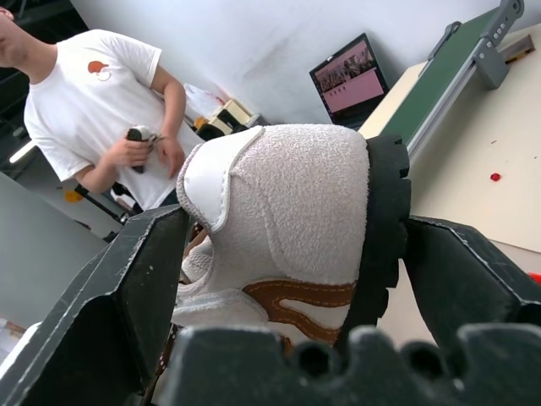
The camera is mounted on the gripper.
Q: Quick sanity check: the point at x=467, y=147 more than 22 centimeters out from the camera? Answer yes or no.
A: Yes.
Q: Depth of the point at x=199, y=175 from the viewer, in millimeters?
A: I'd estimate 99 millimeters.
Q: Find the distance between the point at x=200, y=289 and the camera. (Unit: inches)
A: The camera is 4.2 inches from the point at x=200, y=289.
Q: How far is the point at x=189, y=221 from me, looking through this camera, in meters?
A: The camera is 0.104 meters from the point at x=189, y=221.
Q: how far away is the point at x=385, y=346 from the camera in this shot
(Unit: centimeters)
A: About 4.9 centimeters from the camera.
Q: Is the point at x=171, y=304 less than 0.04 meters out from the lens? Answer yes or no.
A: No.
